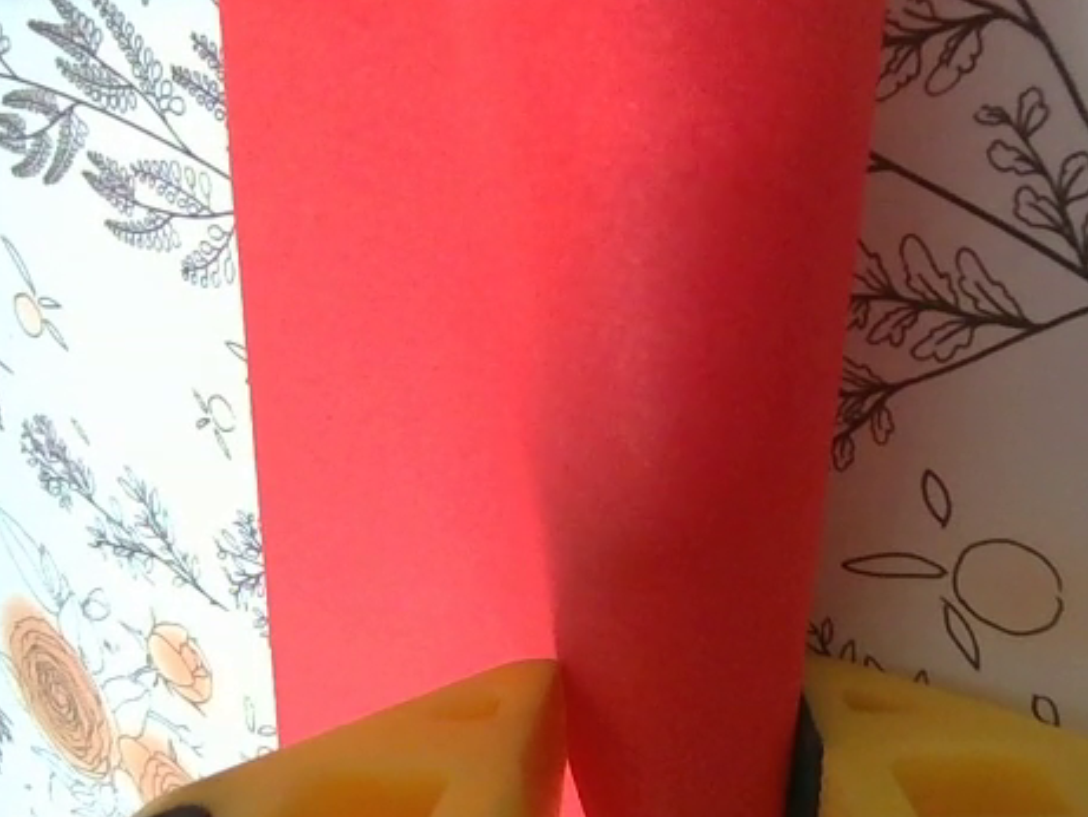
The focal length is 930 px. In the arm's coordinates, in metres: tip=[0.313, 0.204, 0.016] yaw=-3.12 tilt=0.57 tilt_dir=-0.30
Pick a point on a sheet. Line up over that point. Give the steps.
Sheet: pixel (536, 206)
Spot straight below the gripper: (672, 697)
Offset right in the image ~ -0.007 m
Offset up in the image ~ 0.050 m
Image right, in the arm's axes = (cos(yaw), sin(yaw)) = (cos(-3.12), sin(-3.12)) = (-1.000, -0.022)
Image up, in the arm's axes = (-sin(yaw), cos(yaw)) = (0.022, -1.000)
Move = offset right * image right + offset up * image up = -0.007 * (-1.000, -0.022) + 0.050 * (0.022, -1.000) = (0.008, -0.050) m
Target = tip + move = (0.313, 0.204) + (0.008, -0.050) = (0.321, 0.154) m
Length of the move = sqrt(0.008**2 + (-0.050)**2) = 0.051 m
Lined up before moving (within 0.02 m)? 0.051 >= 0.02, so no
